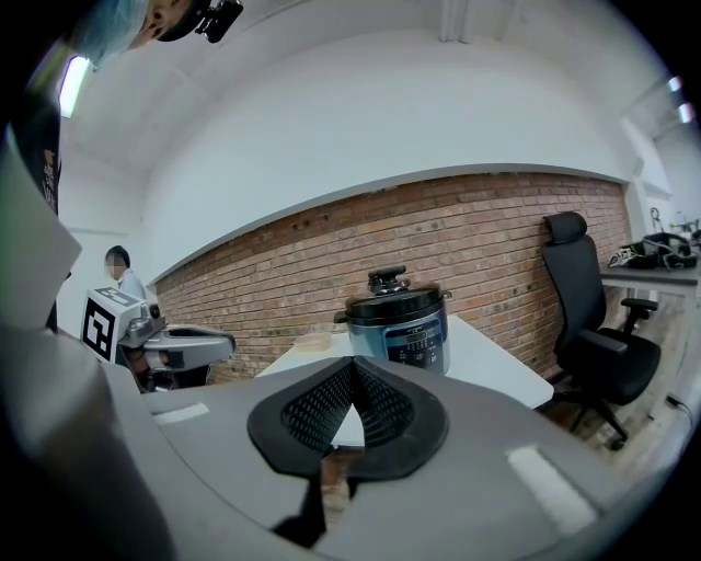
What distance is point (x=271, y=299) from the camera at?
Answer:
The z-distance from the camera to point (x=271, y=299) is 37 inches.
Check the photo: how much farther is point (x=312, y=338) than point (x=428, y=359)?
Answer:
With point (x=428, y=359) set to zero depth, point (x=312, y=338) sits at 16 inches.
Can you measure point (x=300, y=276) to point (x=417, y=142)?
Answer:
Straight-line distance, point (x=300, y=276) to point (x=417, y=142): 35 inches.
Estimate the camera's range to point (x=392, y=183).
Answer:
In camera coordinates, point (x=392, y=183) has a depth of 28 inches.
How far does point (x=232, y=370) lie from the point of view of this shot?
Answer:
The distance between the camera and point (x=232, y=370) comes out to 42 inches.
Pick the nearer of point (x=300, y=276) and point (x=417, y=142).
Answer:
Between point (x=417, y=142) and point (x=300, y=276), the nearer to the camera turns out to be point (x=417, y=142).
